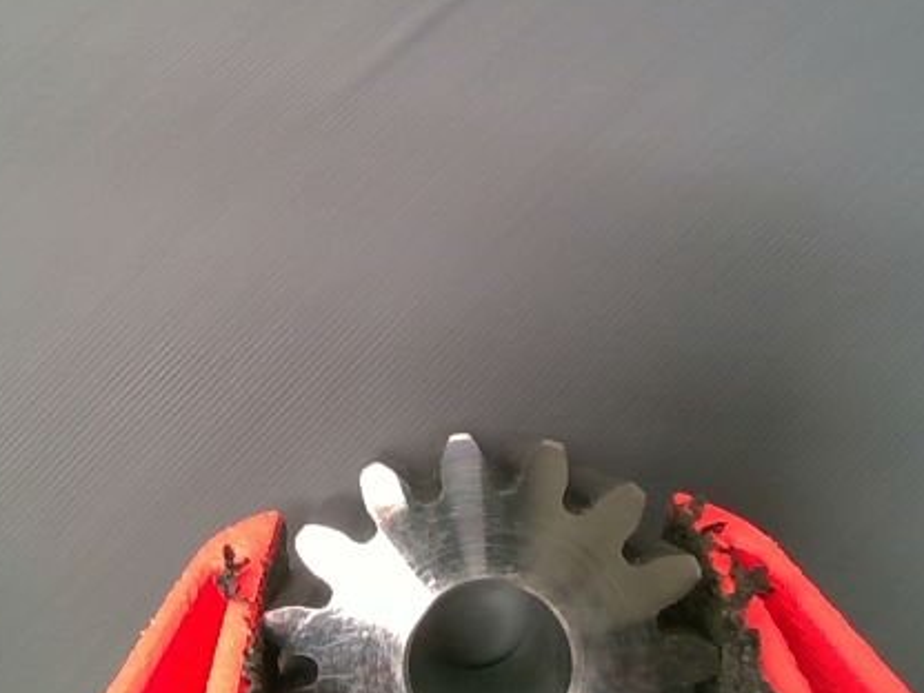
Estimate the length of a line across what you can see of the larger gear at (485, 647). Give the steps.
Actual span ≈ 3.9 cm
Endpoints: (280, 647), (709, 647)
Apparent span = 709 - 280 = 429 px
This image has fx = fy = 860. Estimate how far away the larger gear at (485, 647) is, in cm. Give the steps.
Distance = focal length * actual span / apparent span = 860 * 3.9 / 429 = 7.8 cm
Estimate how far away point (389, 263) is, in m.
0.11
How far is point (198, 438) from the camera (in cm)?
10.8
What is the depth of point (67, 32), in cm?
11.2
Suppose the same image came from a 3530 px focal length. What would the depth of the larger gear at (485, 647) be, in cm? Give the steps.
Distance = focal length * actual span / apparent span = 3530 * 3.9 / 429 = 32.1 cm
